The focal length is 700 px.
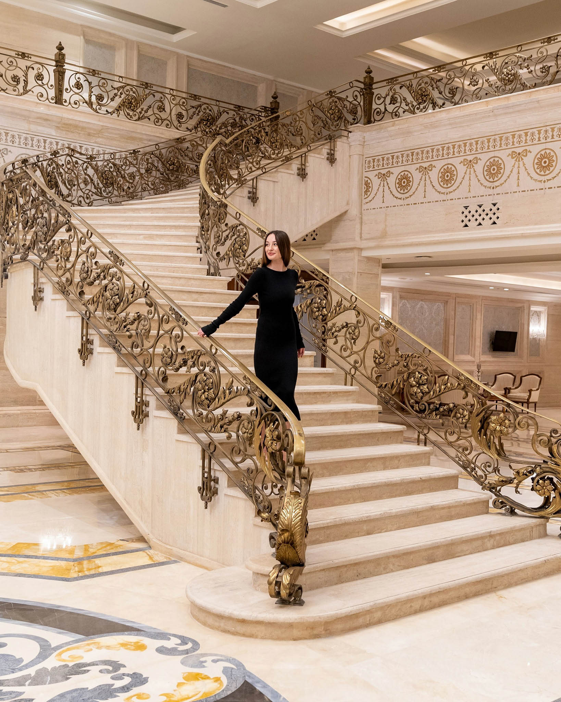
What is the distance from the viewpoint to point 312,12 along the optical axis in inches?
479

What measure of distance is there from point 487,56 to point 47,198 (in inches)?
243

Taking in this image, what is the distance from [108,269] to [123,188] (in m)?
6.25

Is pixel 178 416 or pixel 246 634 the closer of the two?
pixel 246 634

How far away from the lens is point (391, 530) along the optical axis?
4473 mm

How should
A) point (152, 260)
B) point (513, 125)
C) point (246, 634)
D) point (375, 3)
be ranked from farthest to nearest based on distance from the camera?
point (375, 3) > point (513, 125) > point (152, 260) > point (246, 634)

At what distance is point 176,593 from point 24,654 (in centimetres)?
102

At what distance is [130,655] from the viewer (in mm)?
3115

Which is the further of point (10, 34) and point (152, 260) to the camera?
point (10, 34)

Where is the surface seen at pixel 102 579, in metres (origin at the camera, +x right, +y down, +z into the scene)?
(-1.04, 1.34, 4.14)

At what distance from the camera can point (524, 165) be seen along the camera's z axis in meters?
8.54

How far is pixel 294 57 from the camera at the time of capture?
14281 mm

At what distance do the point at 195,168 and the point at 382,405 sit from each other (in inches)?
297

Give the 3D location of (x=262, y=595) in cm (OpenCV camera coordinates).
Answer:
(-9, 126, 362)

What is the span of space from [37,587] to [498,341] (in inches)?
640

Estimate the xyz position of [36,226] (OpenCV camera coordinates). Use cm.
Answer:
(-220, -112, 635)

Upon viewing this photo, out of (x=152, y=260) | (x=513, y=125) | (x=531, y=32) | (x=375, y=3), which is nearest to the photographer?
(x=152, y=260)

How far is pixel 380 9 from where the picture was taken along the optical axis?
12797 mm

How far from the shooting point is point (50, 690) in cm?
278

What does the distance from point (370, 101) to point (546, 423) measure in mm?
8502

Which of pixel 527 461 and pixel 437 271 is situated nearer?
pixel 527 461

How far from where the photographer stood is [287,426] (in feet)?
12.9

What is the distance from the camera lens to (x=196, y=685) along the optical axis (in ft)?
9.45
